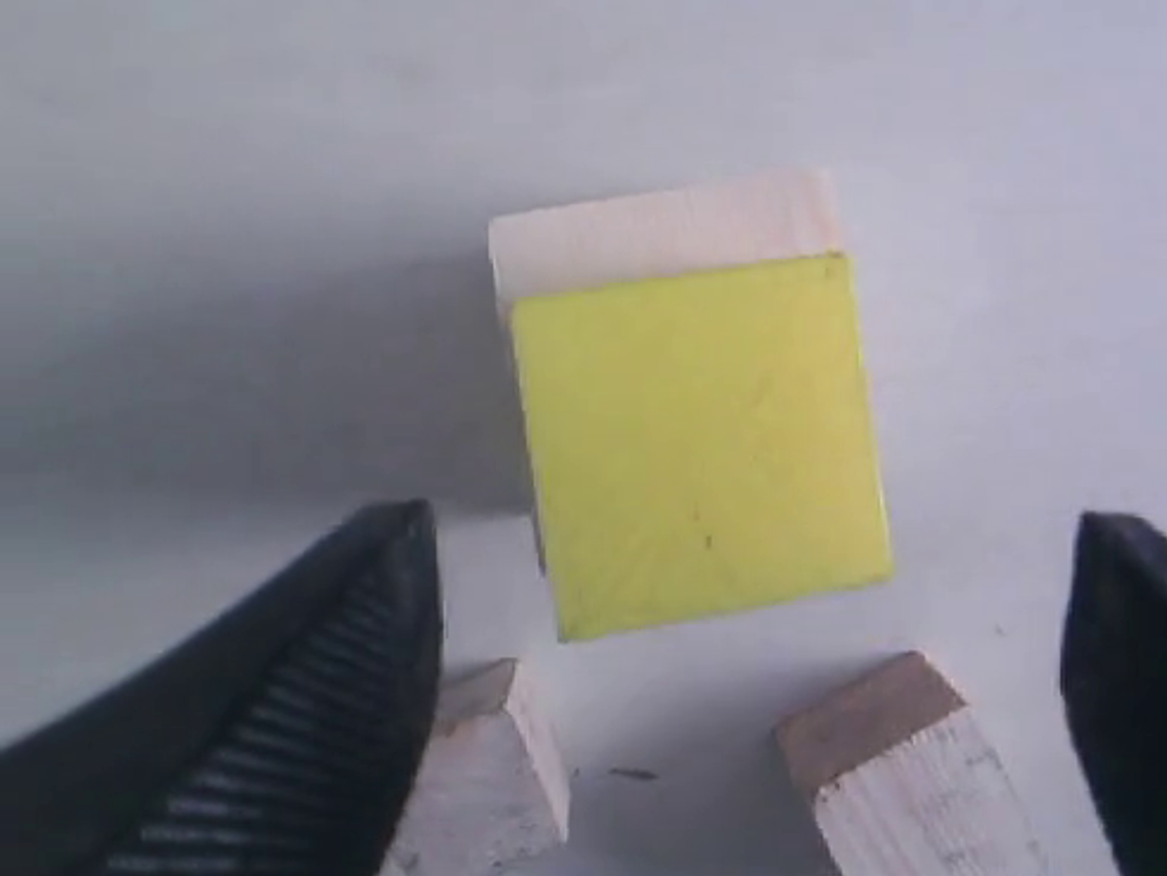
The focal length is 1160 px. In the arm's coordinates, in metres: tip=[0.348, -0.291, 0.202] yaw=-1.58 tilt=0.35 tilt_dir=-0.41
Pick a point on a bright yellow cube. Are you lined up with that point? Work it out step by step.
Bright yellow cube: pixel (698, 404)
Spot straight below the gripper: (695, 447)
Gap right in the image ≈ 0.000 m
Gap up in the image ≈ 0.007 m
Image right, in the arm's axes = (cos(yaw), sin(yaw)) = (cos(-1.58), sin(-1.58)) = (-0.009, -1.000)
Image up, in the arm's axes = (-sin(yaw), cos(yaw)) = (1.000, -0.009)
Move = gap right * image right + gap up * image up = 0.000 * (-0.009, -1.000) + 0.007 * (1.000, -0.009) = (0.007, 0.000) m
Target = tip + move = (0.348, -0.291) + (0.007, 0.000) = (0.355, -0.291) m
Distance to move = sqrt(0.007^2 + 0.000^2) = 0.007 m
Lined up (within 0.02 m)? 0.007 < 0.02, so yes
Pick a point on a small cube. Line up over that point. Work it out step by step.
Small cube: pixel (487, 808)
Spot straight below the gripper: (695, 447)
Gap right in the image ≈ -0.043 m
Gap up in the image ≈ -0.105 m
Image right, in the arm's axes = (cos(yaw), sin(yaw)) = (cos(-1.58), sin(-1.58)) = (-0.009, -1.000)
Image up, in the arm's axes = (-sin(yaw), cos(yaw)) = (1.000, -0.009)
Move = gap right * image right + gap up * image up = -0.043 * (-0.009, -1.000) + (-0.105) * (1.000, -0.009) = (-0.105, 0.044) m
Target = tip + move = (0.348, -0.291) + (-0.105, 0.044) = (0.243, -0.247) m
Distance to move = sqrt((-0.105)^2 + 0.044^2) = 0.114 m
Lined up before the move (within 0.02 m)? 0.114 >= 0.02, so no
